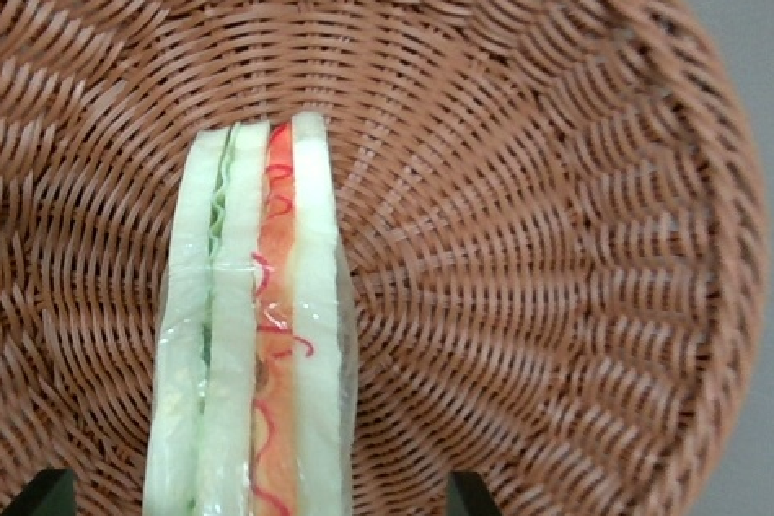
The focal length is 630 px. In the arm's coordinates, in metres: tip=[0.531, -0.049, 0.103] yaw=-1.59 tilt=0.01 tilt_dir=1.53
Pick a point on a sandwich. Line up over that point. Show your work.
Sandwich: at (251, 386)
Going straight down, the gripper lands at: (265, 480)
Offset right in the picture ≈ -0.003 m
Offset up in the picture ≈ 0.027 m
Picture right, in the arm's axes = (cos(yaw), sin(yaw)) = (cos(-1.59), sin(-1.59)) = (-0.019, -1.000)
Picture up, in the arm's axes = (-sin(yaw), cos(yaw)) = (1.000, -0.019)
Move = offset right × picture right + offset up × picture up = -0.003 × (-0.019, -1.000) + 0.027 × (1.000, -0.019) = (0.027, 0.002) m
New position = tip + move = (0.531, -0.049) + (0.027, 0.002) = (0.558, -0.047) m
Distance to move = √(0.027² + 0.002²) = 0.027 m
Lined up to begin with (within 0.02 m)? 0.027 ≥ 0.02, so no
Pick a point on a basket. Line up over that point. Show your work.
Basket: at (569, 205)
Going straight down, the gripper lands at: (265, 480)
Offset right in the picture ≈ 0.110 m
Offset up in the picture ≈ 0.065 m
Picture right, in the arm's axes = (cos(yaw), sin(yaw)) = (cos(-1.59), sin(-1.59)) = (-0.019, -1.000)
Picture up, in the arm's axes = (-sin(yaw), cos(yaw)) = (1.000, -0.019)
Move = offset right × picture right + offset up × picture up = 0.110 × (-0.019, -1.000) + 0.065 × (1.000, -0.019) = (0.063, -0.111) m
New position = tip + move = (0.531, -0.049) + (0.063, -0.111) = (0.594, -0.160) m
Distance to move = √(0.063² + (-0.111)²) = 0.128 m
Lined up to begin with (within 0.02 m)? 0.128 ≥ 0.02, so no
